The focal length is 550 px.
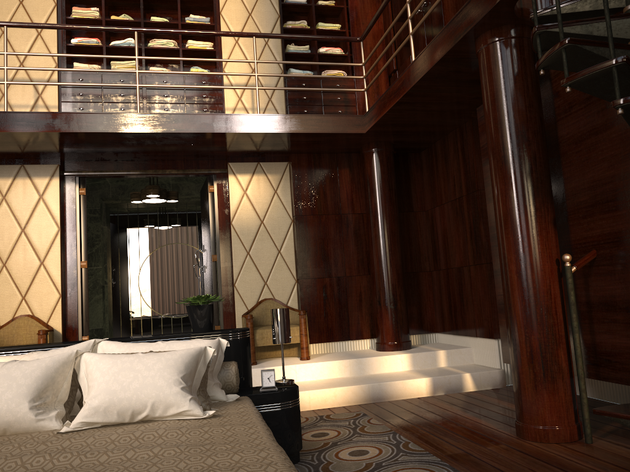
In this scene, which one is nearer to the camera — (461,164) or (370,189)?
(461,164)

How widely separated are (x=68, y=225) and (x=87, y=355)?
3147mm

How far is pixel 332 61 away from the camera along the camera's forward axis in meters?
5.93

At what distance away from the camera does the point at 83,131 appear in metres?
4.25

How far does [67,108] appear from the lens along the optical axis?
5.02 metres

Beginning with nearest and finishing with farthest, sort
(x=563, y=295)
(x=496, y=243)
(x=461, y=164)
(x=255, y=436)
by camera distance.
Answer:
(x=255, y=436) → (x=563, y=295) → (x=496, y=243) → (x=461, y=164)

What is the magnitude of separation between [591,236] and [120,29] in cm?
381

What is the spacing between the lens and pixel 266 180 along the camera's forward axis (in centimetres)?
529

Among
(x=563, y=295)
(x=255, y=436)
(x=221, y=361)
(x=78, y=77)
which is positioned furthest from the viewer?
(x=78, y=77)

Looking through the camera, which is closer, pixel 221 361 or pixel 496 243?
pixel 221 361

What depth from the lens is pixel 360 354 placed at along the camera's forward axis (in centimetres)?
478

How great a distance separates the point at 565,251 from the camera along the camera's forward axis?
3.04 metres

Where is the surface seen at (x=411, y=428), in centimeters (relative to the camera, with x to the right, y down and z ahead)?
(57, 114, 323)

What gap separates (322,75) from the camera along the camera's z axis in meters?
4.80

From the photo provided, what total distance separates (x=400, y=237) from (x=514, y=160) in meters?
2.24

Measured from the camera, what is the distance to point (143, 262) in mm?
6791

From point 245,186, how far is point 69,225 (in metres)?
1.63

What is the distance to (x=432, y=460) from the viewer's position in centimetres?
257

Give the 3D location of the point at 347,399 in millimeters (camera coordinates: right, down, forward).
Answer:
(241, 1199, 3989)

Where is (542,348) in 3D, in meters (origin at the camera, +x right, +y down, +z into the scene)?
(1.16, 0.57, 2.78)

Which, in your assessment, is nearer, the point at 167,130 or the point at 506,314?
the point at 506,314

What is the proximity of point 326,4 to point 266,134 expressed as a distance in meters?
2.09

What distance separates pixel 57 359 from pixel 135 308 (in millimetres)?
4767
